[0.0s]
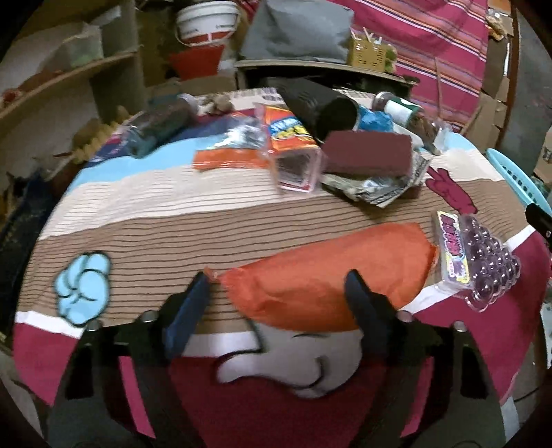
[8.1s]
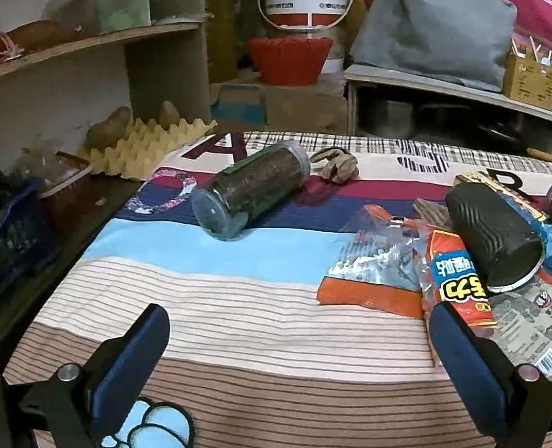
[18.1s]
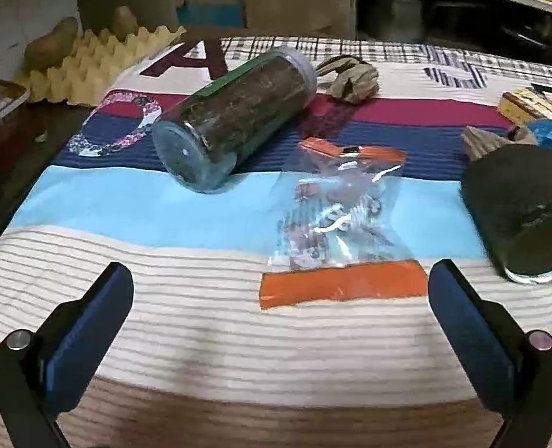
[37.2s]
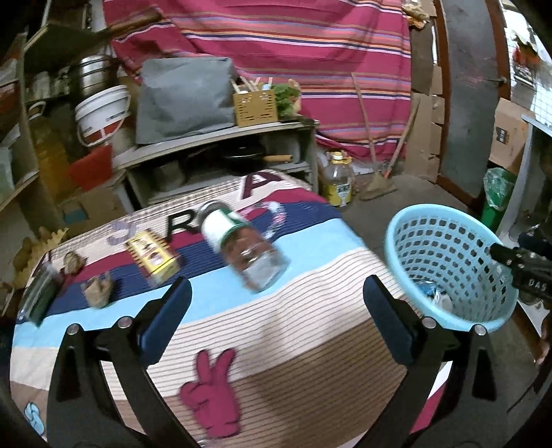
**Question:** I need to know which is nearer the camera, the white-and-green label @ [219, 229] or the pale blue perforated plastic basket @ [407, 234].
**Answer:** The white-and-green label.

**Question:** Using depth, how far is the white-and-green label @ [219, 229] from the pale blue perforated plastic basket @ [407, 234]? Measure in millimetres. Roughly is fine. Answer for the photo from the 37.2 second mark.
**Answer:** 310 mm.

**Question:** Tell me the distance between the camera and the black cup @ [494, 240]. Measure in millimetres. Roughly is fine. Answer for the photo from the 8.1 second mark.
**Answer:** 182 mm.

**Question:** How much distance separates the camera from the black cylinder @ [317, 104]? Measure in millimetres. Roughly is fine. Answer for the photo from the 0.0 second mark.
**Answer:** 176 mm.

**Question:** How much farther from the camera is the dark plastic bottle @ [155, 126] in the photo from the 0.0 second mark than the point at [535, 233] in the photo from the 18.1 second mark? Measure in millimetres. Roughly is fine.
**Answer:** 90 mm.

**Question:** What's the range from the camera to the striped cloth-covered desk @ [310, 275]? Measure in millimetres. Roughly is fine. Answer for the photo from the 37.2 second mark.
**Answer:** 234 mm.

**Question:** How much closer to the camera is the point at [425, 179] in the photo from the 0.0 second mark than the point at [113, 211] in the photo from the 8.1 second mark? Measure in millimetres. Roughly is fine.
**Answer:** 321 mm.

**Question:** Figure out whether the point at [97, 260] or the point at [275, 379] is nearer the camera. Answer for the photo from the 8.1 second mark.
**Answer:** The point at [275, 379].

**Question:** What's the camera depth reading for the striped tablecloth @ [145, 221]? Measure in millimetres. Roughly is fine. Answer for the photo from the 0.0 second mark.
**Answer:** 159 mm.

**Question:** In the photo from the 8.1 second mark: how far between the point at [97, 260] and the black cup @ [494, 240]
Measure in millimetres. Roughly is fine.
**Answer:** 330 mm.

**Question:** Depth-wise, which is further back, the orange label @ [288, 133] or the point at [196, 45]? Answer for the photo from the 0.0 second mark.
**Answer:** The point at [196, 45].

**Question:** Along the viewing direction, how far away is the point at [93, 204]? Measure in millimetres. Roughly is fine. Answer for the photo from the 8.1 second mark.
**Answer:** 528 mm.

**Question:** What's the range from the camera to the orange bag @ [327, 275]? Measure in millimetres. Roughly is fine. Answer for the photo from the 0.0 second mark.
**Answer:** 109 mm.

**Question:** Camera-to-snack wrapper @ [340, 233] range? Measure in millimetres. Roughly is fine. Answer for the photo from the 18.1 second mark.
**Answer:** 203 mm.

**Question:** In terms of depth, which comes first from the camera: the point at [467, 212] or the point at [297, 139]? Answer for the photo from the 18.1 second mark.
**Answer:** The point at [467, 212].

